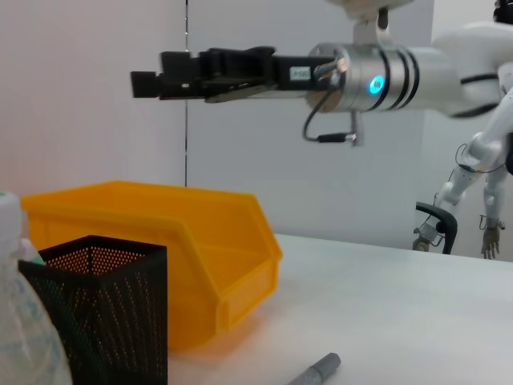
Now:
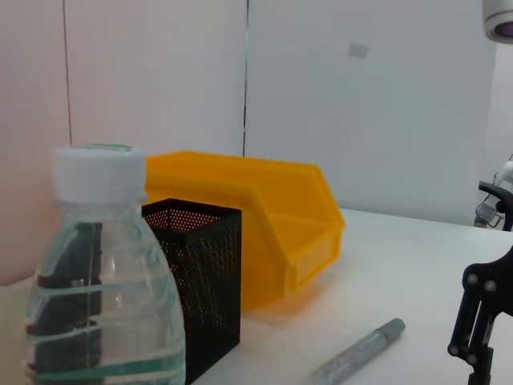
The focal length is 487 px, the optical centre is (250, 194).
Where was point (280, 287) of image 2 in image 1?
[212, 326]
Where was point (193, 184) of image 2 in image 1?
[119, 219]
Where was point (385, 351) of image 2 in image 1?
out of view
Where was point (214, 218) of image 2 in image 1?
[138, 256]
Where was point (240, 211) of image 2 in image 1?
[165, 247]
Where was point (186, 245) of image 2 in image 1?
[100, 289]
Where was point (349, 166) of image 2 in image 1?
[290, 192]
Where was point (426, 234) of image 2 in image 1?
[366, 260]
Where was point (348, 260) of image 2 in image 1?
[288, 290]
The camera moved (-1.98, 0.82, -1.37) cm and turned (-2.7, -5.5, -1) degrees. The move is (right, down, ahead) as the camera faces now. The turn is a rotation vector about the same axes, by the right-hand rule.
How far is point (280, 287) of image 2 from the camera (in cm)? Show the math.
In image 1: (212, 326)
Lens distortion: small
With the camera's turn undone = (212, 326) rotated by (2.7, 5.5, 1) degrees = (257, 301)
Shift in x = 257 − 280 = -23 px
Pixels from centre = 257 − 250 = 7 px
Depth = (focal length × move right − pixels from centre × move ahead) / shift = (487 × (-1.98) − 7 × (-1.37)) / (-23) = (-964.26 − (-9.59)) / (-23) = -954.67 / (-23) = 41.5 cm
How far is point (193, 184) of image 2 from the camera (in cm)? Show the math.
In image 1: (119, 219)
Lens distortion: small
With the camera's turn undone = (119, 219) rotated by (2.7, 5.5, 1) degrees = (168, 194)
Shift in x = 168 − 193 = -25 px
Pixels from centre = 168 − 250 = -82 px
Depth = (focal length × move right − pixels from centre × move ahead) / shift = (487 × (-1.98) − (-82) × (-1.37)) / (-25) = (-964.26 − 112.34) / (-25) = -1076.6 / (-25) = 43.1 cm
